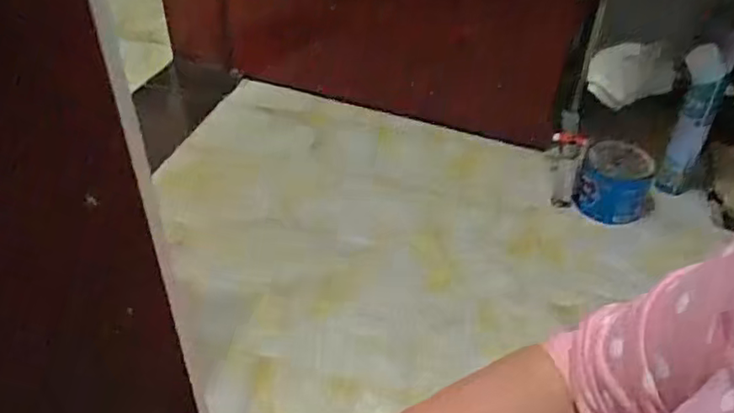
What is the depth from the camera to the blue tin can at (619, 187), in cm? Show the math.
Opposite edges: (626, 141), (602, 223)
Physical size across the line of sight ≈ 19.5 cm
Size in pixels = √((626 − 602)² + (223 − 141)²) = 85 px
Focal length ≈ 620 px
Depth = focal length × physical size ÷ size in pixels = 620 × 19.5 ÷ 85 = 142.2 cm
